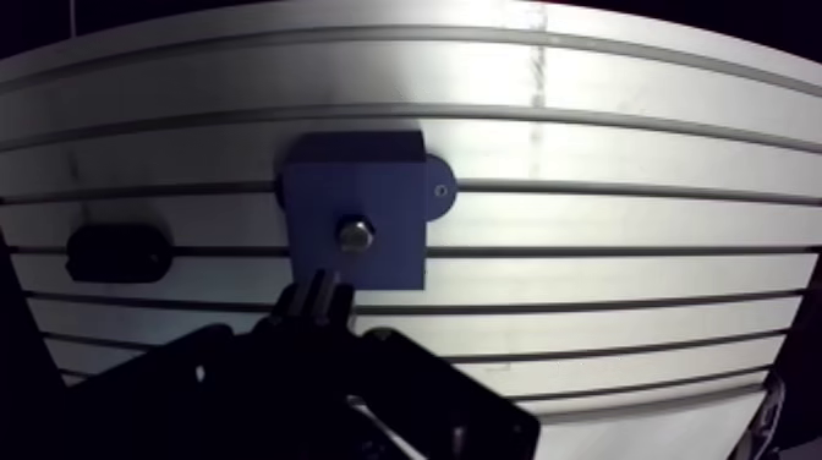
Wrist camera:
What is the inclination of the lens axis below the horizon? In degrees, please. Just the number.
65
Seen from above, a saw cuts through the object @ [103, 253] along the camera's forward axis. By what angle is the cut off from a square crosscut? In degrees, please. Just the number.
3
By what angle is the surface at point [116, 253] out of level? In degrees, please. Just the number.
22
